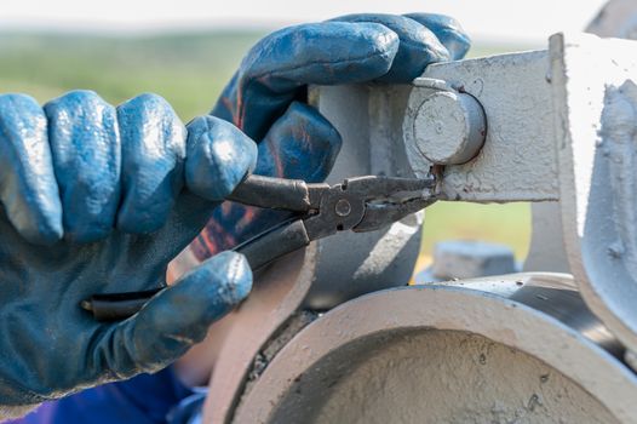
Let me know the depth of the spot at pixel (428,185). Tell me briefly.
It's roughly 20.8 in from the lens.
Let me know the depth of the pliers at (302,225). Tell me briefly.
It's roughly 20.6 in from the lens.
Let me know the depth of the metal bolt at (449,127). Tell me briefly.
It's roughly 19.8 in from the lens.
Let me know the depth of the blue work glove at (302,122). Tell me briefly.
It's roughly 21.7 in from the lens.
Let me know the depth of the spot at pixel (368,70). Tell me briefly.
It's roughly 20.5 in from the lens.
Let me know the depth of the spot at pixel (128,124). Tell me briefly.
It's roughly 18.6 in from the lens.
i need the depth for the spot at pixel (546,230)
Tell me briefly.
Maybe 27.7 in.
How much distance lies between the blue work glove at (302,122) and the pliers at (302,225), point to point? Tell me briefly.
My estimate is 2.2 in.
